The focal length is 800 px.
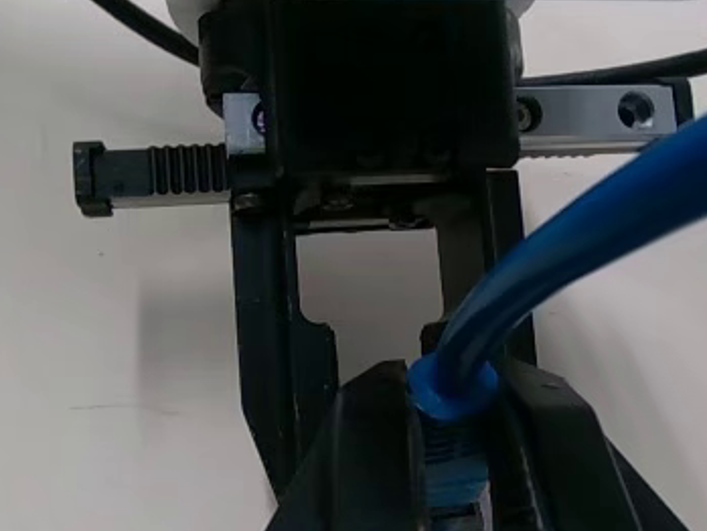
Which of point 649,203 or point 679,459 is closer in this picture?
point 649,203

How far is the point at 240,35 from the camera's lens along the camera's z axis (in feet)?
0.408

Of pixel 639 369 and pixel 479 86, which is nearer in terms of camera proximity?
pixel 479 86

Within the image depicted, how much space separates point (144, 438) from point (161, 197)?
49mm

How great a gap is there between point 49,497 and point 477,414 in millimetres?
99

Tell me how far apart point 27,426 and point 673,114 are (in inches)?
5.33

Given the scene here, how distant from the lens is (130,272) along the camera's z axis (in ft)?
0.617

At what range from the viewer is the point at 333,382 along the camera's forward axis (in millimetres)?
125

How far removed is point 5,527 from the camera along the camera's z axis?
0.144m

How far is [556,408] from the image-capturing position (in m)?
0.077

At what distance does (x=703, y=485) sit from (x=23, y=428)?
138 mm

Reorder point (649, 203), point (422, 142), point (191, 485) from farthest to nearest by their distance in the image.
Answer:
point (191, 485)
point (422, 142)
point (649, 203)

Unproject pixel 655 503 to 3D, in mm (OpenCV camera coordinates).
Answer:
(26, 21, 68)

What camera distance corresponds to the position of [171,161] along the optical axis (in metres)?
0.145

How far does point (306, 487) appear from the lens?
71 millimetres

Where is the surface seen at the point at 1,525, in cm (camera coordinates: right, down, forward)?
(-6.4, 4.8, 14.4)

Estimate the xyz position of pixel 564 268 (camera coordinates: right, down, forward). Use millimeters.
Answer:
(16, 0, 62)

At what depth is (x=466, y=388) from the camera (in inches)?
3.25

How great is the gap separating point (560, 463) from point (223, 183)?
3.58 inches

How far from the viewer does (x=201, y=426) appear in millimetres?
161

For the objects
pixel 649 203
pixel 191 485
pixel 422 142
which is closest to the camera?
pixel 649 203

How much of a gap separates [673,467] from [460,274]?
0.215ft

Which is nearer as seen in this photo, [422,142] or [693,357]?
[422,142]
